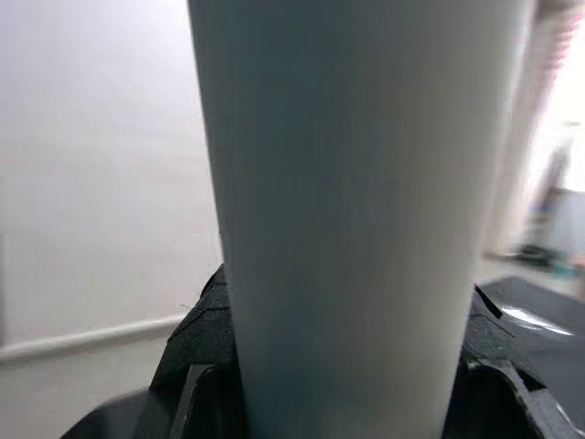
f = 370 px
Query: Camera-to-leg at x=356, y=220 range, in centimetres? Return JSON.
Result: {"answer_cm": 5.7}
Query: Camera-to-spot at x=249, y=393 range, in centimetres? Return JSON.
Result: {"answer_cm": 6.2}
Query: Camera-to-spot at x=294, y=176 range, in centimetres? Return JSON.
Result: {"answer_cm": 5.5}
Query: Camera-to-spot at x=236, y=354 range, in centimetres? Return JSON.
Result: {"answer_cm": 6.2}
